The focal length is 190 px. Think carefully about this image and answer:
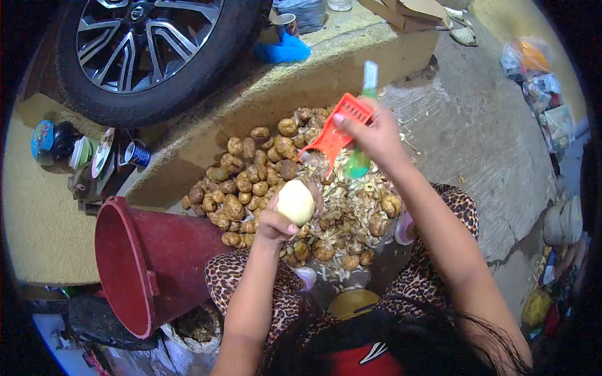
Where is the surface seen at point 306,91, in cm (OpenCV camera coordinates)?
(2.4, -34.2, 64.0)

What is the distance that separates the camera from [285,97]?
0.626m

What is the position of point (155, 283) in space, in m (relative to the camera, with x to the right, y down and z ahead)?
(-0.333, 0.223, 0.311)

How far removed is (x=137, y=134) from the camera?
47.4 cm

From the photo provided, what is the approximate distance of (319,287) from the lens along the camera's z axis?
0.715m

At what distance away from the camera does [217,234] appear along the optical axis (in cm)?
73.0

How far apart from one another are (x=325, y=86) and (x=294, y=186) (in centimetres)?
53.9

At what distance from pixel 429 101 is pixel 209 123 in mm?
903

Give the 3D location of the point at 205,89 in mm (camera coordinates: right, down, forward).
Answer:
(-273, -280, 458)

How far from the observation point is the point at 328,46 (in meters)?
0.496

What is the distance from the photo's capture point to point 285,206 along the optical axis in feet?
0.863

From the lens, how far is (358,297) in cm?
58.4

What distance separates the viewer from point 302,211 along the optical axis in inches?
10.23

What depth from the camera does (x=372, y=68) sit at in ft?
0.791

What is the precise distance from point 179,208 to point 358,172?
88.0 centimetres

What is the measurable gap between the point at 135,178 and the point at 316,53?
2.700ft
